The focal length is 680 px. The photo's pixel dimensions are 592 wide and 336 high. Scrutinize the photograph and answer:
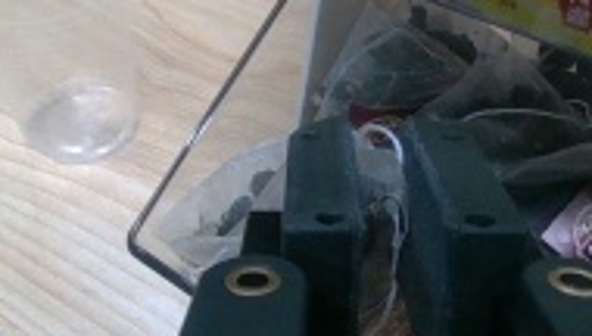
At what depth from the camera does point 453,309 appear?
0.261 ft

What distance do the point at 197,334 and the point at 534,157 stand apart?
0.395ft

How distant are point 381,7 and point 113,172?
0.441 ft

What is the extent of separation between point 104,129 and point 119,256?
0.056 m

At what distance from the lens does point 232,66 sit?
12.56 inches

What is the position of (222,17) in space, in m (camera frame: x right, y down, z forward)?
(-0.038, -0.078, 0.347)

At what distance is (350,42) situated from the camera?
0.196 m

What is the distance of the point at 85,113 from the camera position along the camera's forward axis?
26.1 centimetres

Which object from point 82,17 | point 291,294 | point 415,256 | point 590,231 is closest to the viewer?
point 291,294

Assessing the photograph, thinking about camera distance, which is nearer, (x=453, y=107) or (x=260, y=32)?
(x=453, y=107)

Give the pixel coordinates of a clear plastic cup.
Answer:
[29, 14]

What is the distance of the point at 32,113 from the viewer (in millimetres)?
258

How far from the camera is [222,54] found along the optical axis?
0.325 m

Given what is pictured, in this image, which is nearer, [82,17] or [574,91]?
[574,91]

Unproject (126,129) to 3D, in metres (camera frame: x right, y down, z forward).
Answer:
(-0.070, -0.016, 0.280)

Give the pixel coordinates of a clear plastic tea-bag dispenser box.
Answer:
[225,138]

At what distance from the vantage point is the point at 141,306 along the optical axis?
232mm

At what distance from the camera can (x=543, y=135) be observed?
0.165 metres

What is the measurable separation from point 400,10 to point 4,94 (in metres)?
0.155
